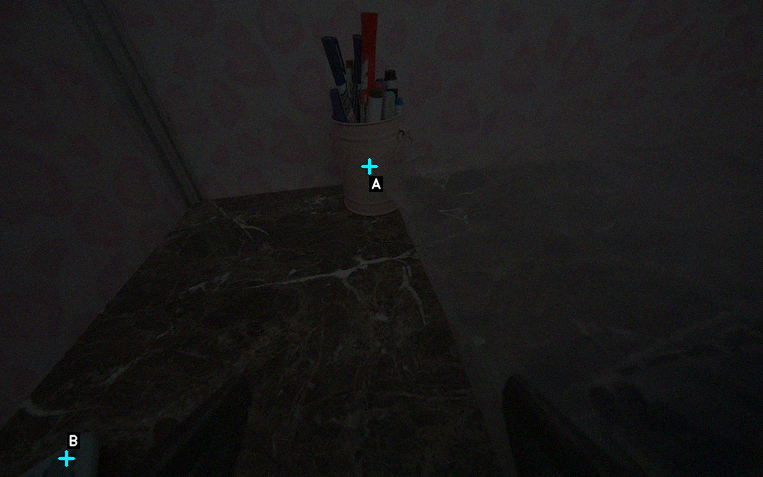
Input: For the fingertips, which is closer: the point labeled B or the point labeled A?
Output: the point labeled B
